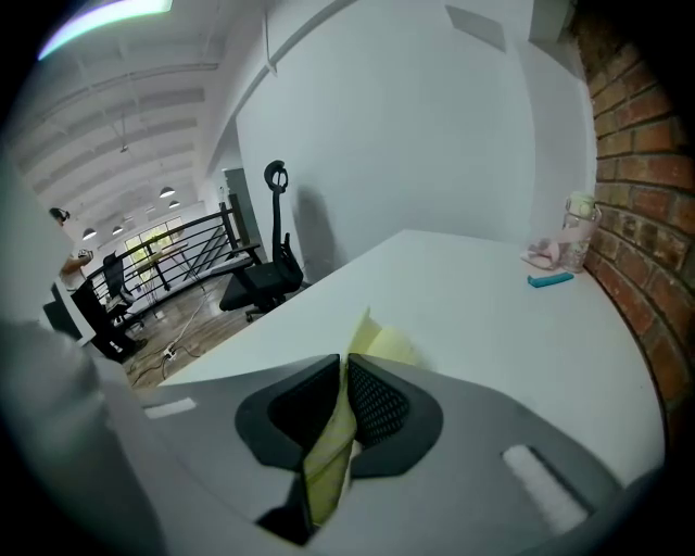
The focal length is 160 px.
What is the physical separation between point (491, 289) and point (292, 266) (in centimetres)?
106.8

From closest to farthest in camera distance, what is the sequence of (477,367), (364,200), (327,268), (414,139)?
(477,367) → (414,139) → (364,200) → (327,268)

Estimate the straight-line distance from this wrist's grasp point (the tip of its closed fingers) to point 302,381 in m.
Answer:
0.04

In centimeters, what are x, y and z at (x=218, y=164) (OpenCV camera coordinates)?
(-270.9, -232.5, 257.8)

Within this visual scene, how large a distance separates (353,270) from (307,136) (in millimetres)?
1061

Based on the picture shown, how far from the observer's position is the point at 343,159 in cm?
79.2

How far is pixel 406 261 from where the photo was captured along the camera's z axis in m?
0.35

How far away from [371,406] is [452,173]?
728 mm

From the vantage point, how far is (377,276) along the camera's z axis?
1.023ft

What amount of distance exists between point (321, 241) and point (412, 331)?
1.09 meters

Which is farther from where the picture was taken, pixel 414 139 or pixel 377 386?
pixel 414 139

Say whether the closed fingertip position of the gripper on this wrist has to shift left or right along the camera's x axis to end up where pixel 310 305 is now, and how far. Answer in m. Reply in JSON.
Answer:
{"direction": "left", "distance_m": 0.051}

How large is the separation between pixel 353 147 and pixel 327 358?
94.3 centimetres

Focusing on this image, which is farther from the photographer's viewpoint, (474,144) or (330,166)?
(330,166)

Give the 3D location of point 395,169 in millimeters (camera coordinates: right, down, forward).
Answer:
(224, -462, 643)

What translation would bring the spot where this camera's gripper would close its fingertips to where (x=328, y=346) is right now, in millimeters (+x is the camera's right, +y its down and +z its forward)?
(-13, 34, 76)

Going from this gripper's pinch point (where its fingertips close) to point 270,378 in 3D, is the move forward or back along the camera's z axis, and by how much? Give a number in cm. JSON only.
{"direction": "back", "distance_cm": 3.9}

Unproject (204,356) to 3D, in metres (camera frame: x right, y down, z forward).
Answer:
(-0.199, 0.119, 0.173)

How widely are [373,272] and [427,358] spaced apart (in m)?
0.20

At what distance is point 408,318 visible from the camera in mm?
205

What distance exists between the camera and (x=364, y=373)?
3.38 inches

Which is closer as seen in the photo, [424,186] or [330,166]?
[424,186]

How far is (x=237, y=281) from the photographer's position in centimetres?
109.0

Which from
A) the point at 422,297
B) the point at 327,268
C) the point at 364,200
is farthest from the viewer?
the point at 327,268

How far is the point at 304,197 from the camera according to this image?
44.51 inches

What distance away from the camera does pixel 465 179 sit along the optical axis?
47.2 cm

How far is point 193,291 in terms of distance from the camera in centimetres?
208.5
